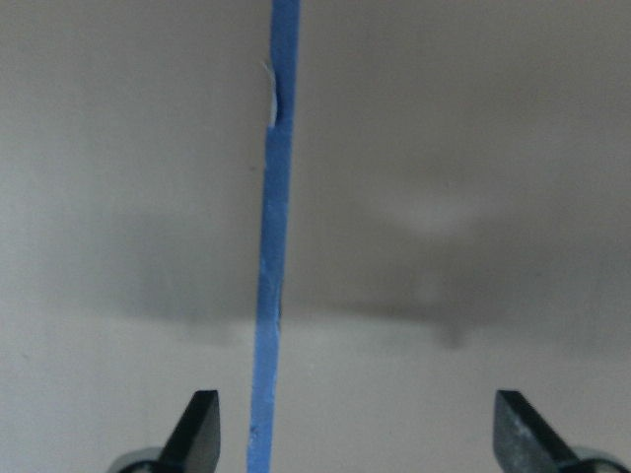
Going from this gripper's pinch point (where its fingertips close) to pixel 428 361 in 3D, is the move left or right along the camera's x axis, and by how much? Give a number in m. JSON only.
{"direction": "right", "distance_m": 0.033}

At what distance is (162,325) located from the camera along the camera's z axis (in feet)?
0.626

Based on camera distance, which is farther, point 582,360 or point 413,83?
point 582,360

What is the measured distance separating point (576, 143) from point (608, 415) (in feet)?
0.383

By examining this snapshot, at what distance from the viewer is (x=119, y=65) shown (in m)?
0.170

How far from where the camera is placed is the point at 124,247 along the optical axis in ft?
0.606

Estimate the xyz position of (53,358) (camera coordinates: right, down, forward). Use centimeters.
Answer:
(-11.4, 5.3, 19.5)

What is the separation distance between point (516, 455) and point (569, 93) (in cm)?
12.6

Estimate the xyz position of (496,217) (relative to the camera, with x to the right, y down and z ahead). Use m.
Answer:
(0.069, -0.007, 0.177)

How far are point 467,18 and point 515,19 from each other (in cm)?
1.7

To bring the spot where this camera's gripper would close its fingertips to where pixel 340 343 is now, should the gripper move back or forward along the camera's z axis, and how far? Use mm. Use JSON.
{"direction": "forward", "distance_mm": 29}

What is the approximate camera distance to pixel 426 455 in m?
0.199

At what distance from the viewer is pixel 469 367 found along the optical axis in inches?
7.49

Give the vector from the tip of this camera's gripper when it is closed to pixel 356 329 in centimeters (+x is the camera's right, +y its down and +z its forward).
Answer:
(0.3, -2.0, 2.8)

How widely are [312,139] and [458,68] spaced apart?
0.194ft

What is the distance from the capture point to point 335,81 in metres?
0.168

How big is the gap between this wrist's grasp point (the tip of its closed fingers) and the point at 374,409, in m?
0.040

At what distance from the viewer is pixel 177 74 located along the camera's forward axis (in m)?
0.170

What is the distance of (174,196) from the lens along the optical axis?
0.590ft

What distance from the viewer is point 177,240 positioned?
0.183 meters

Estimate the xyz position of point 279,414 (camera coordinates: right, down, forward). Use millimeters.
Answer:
(-17, 77, 197)

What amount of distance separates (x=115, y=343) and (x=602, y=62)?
0.721ft

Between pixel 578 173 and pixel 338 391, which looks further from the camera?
pixel 338 391

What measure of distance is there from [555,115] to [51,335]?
0.221m
